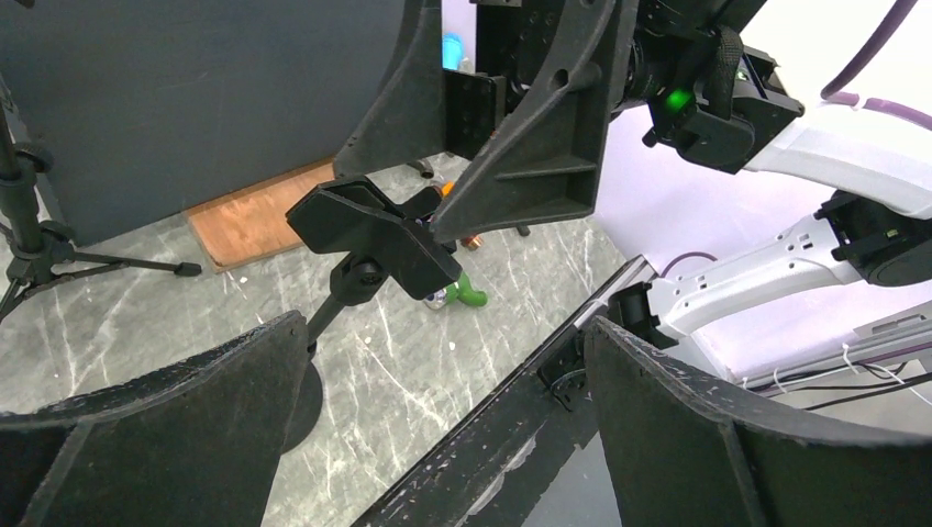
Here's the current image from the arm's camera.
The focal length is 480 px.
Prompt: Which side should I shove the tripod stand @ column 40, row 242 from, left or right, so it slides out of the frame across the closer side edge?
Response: Right

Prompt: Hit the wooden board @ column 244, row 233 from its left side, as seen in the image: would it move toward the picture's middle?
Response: Yes

